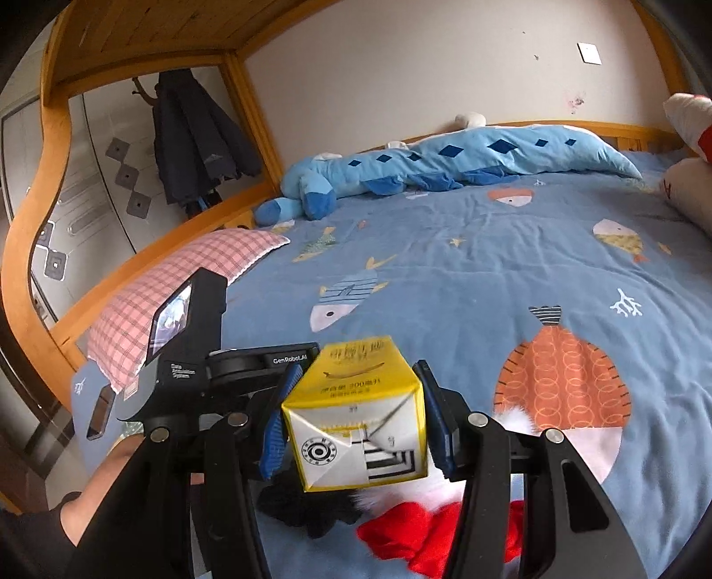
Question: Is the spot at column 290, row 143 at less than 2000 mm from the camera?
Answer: Yep.

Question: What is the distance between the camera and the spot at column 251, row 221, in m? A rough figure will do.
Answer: The camera is 1.14 m from the spot at column 251, row 221.

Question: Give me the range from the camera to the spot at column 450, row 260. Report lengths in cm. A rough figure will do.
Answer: Close to 44 cm.

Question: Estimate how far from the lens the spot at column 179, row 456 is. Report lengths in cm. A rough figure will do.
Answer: I'd say 6 cm.

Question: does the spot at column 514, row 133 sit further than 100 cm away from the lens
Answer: Nope.

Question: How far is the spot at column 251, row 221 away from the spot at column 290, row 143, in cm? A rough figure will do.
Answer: Looks like 45 cm.

